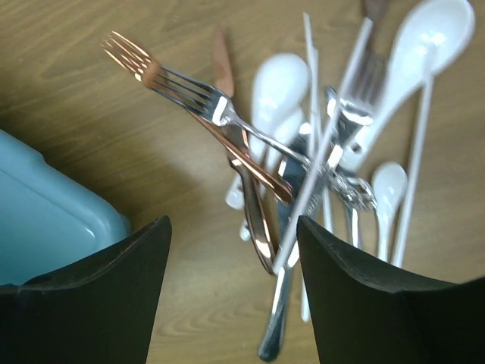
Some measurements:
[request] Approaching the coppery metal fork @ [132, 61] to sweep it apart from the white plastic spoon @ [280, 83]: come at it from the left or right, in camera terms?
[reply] right
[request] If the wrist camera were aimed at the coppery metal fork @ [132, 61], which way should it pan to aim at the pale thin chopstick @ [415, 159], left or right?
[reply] right
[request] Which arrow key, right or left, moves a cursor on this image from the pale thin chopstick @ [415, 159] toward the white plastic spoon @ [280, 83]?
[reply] left
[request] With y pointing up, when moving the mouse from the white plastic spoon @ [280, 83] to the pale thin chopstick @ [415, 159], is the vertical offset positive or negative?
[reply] negative
